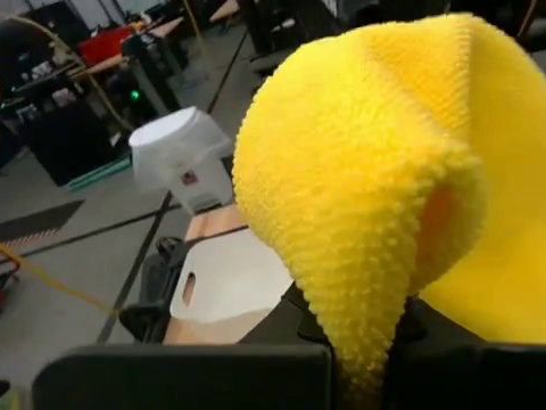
Operator: Is the point at 63,68 or the point at 230,334 the nearer one? Answer in a sentence.
Robot: Of the two, the point at 63,68 and the point at 230,334, the one nearest the camera is the point at 230,334.
Operator: 2 metres: is the point at 134,50 farther than that from the camera? Return a boolean.
Robot: True
Operator: What is the distance between the camera and the point at 44,112? Tell me briefly.
Robot: The point at 44,112 is at a depth of 4.13 metres.
